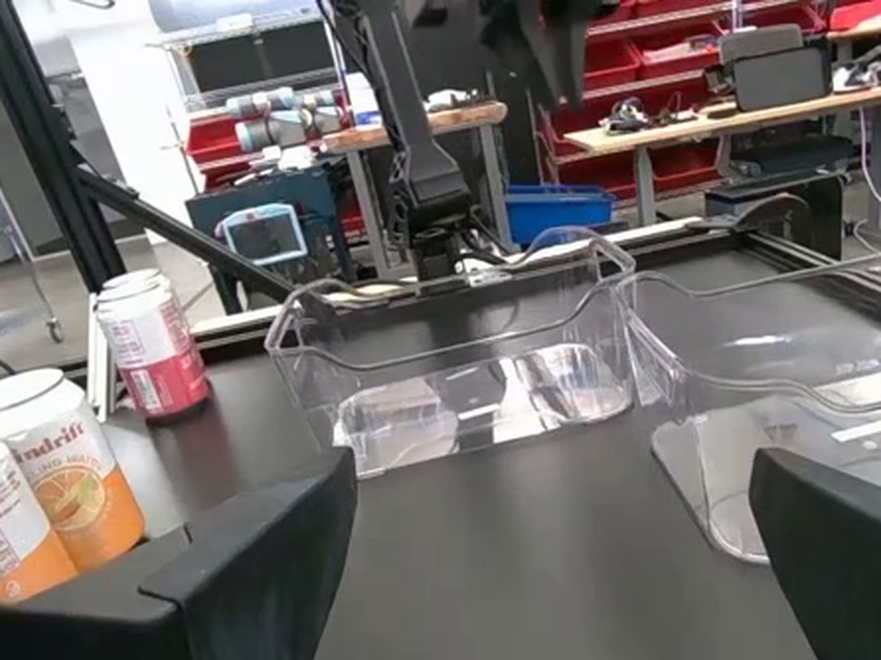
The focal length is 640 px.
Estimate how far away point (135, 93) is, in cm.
386.4
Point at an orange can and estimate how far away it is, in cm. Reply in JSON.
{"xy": [30, 408], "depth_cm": 35.8}
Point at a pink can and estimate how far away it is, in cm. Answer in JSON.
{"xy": [141, 313], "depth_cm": 57.7}
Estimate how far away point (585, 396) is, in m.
0.47
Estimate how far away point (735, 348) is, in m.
0.52
